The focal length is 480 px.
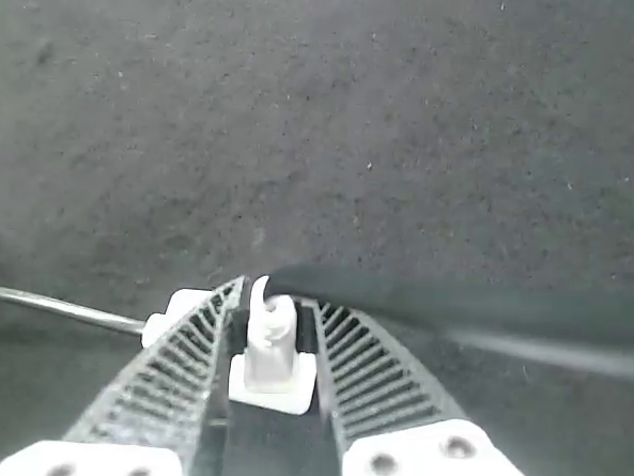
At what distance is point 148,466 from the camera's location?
0.235 feet

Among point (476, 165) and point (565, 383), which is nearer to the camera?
point (565, 383)

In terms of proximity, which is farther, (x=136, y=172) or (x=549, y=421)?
(x=136, y=172)

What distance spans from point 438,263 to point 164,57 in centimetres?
15.7

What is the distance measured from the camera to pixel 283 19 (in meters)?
0.231

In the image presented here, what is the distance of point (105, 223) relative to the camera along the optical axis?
7.47 inches

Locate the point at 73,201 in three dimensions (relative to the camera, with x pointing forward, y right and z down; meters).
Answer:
(0.195, -0.099, -0.015)

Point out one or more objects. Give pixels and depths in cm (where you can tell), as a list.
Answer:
- plug (273, 355): 11.9 cm
- cable (485, 307)

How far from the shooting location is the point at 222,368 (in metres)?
0.101

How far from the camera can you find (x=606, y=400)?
0.151 m

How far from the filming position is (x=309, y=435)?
0.152m

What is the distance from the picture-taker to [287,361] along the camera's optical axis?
0.121 metres

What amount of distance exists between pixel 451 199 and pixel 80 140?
15.7 centimetres

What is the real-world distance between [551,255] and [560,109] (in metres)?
0.066

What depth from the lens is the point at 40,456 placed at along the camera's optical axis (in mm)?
72

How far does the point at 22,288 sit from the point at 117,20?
5.51 inches

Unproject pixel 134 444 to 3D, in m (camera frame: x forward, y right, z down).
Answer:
(0.078, -0.029, 0.033)

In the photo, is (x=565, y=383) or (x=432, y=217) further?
(x=432, y=217)
